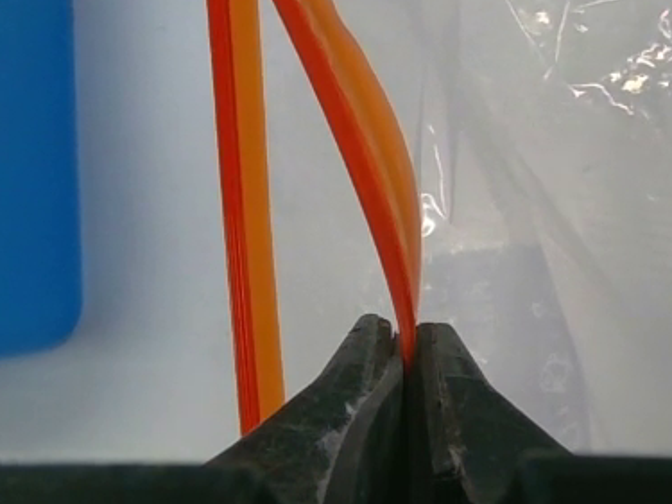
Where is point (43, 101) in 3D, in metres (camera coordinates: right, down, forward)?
(-0.159, -0.083, 0.443)

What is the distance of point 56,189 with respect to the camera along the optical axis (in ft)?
1.45

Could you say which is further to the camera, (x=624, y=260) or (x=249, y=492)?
(x=624, y=260)

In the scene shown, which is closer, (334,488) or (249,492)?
(249,492)

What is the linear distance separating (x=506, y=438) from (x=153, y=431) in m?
0.35

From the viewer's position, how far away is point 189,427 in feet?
1.31

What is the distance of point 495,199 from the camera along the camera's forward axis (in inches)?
13.03

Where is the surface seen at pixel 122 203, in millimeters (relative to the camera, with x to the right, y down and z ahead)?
(-116, -27, 442)

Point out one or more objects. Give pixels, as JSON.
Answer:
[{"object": "red-orange zipper strip", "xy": [337, 104]}]

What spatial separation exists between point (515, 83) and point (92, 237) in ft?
0.83

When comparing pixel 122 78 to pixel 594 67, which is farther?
pixel 122 78

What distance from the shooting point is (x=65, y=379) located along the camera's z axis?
1.469 ft

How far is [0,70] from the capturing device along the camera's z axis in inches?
16.28

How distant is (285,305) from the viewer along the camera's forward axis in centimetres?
37.9

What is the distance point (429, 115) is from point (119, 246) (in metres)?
0.19

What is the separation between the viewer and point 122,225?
1.445 feet

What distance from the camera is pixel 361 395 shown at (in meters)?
0.10

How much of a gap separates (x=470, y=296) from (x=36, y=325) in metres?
0.23
